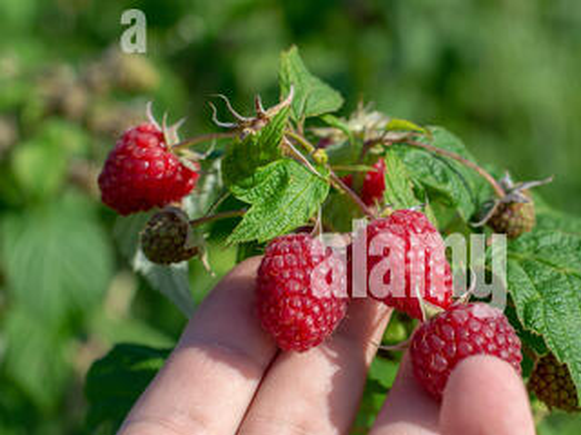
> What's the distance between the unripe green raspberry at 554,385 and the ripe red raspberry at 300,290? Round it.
They're about 5 centimeters apart.
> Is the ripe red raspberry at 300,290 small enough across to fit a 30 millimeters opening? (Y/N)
Y
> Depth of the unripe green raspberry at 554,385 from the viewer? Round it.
The depth is 24 centimeters.
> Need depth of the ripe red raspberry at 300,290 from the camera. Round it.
The depth is 23 centimeters.
